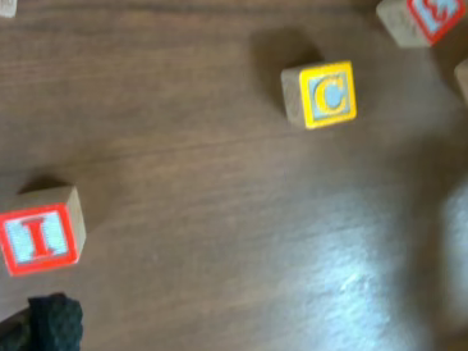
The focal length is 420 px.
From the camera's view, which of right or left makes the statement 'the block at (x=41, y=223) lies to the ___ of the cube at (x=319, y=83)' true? Left.
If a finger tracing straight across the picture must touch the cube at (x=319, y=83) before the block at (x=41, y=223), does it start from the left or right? Right.
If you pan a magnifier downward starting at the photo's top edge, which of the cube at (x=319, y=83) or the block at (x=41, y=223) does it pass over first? The cube.
